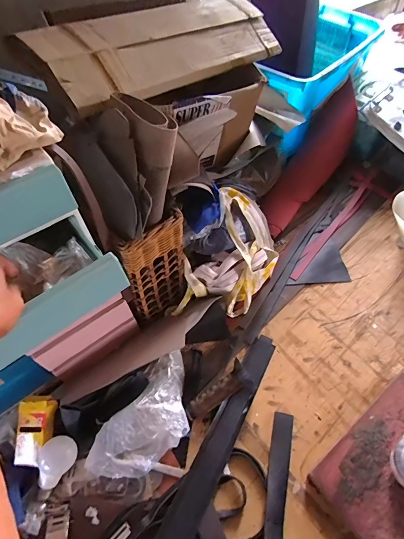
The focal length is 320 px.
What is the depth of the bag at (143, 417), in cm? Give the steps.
Edge pixels: (181, 353), (87, 471)
True span ≈ 27.5 cm
Apparent span = sqrt((181 - 87)^2 + (471 - 353)^2) = 151 px
Distance from the camera = focal length * true span / apparent span = 320 * 27.5 / 151 = 58.3 cm
